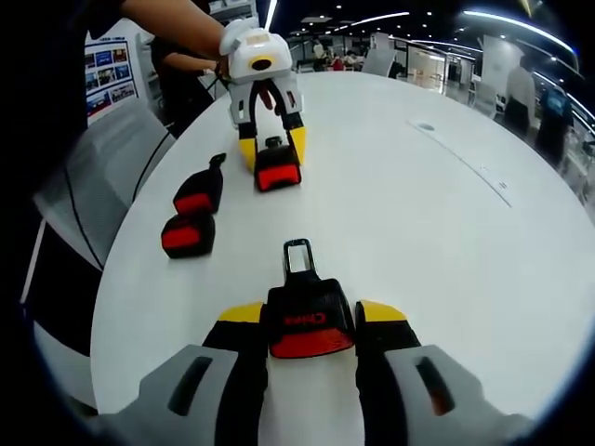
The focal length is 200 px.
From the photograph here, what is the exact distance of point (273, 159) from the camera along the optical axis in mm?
216

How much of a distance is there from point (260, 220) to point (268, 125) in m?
0.291

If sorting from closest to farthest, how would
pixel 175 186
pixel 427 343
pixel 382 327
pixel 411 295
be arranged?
pixel 382 327 → pixel 427 343 → pixel 411 295 → pixel 175 186

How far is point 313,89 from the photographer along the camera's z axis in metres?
0.701

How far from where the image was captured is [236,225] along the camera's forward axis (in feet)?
0.634

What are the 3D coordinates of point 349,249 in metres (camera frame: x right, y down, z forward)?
(0.038, 0.026, 0.159)

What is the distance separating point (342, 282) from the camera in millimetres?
140

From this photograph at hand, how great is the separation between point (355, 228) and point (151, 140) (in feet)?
1.848

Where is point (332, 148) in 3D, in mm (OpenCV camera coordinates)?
(44, -108, 285)

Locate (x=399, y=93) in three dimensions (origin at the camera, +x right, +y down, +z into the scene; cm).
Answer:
(40.3, -52.7, 63.2)

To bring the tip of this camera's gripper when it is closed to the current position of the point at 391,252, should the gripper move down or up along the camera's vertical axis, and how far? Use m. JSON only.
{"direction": "up", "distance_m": 0.033}

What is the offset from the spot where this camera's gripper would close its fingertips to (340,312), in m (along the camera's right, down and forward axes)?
(0.017, -0.009, -0.026)

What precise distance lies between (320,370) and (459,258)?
0.149 metres

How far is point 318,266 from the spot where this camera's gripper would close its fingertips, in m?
0.037

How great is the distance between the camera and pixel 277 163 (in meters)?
0.207

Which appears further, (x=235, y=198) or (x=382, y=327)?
(x=235, y=198)

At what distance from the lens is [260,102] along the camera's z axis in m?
0.613

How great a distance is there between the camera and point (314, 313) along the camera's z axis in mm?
100

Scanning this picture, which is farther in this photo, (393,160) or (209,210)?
(393,160)

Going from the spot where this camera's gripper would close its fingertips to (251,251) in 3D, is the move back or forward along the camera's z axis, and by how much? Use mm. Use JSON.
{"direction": "forward", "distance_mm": 43}

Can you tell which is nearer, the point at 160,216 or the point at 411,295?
the point at 411,295

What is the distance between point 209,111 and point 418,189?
855mm

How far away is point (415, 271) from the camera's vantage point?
0.136 m

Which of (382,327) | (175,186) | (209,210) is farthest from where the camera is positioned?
(175,186)

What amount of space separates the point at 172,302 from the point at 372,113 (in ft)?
1.681

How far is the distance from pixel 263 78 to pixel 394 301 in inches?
10.78

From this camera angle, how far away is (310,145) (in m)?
0.298
